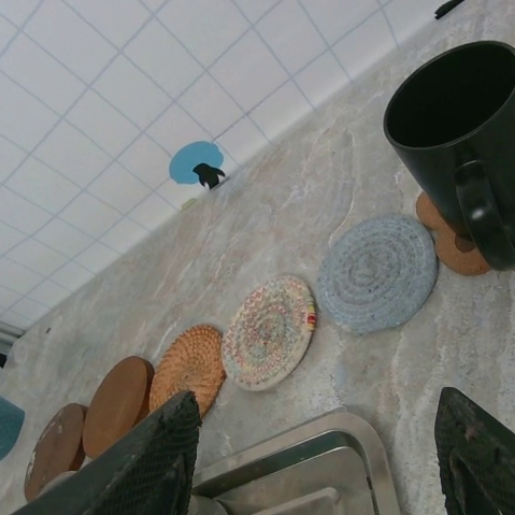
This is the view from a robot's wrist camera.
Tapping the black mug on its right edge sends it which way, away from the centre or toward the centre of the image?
Toward the centre.
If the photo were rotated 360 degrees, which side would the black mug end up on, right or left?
Right.
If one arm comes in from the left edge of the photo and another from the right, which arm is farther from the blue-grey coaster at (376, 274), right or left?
Left.
